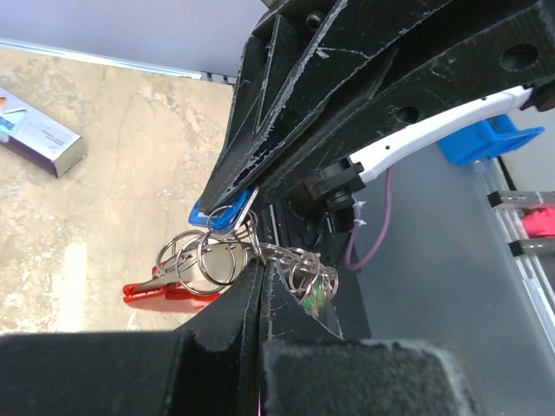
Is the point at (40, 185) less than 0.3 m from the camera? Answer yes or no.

no

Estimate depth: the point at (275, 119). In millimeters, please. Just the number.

107

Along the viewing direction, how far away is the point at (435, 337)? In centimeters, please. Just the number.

52.7

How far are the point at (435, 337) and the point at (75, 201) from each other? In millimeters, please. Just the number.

551

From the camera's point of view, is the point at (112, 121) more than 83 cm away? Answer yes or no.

no

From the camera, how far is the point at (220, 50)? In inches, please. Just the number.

23.1

